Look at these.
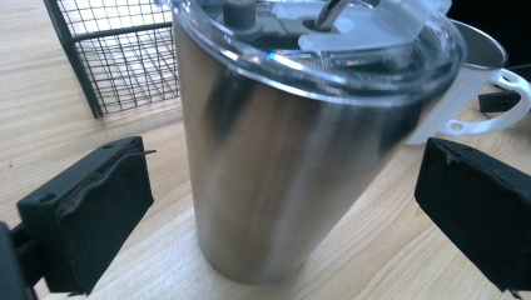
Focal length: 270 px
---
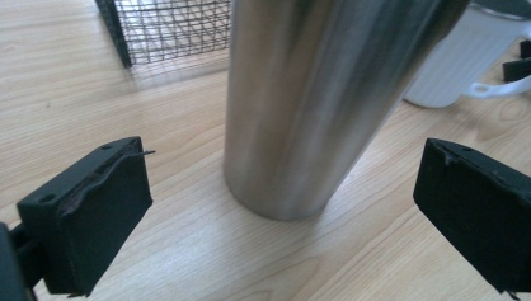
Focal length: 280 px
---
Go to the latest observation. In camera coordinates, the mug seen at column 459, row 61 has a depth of 24 cm.
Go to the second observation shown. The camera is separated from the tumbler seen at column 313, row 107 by 11 cm.
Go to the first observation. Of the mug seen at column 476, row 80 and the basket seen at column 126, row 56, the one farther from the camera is the basket.
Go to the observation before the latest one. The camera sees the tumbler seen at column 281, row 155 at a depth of 8 cm.
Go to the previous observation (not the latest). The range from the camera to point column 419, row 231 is 23 cm.
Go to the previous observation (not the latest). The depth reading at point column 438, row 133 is 30 cm.
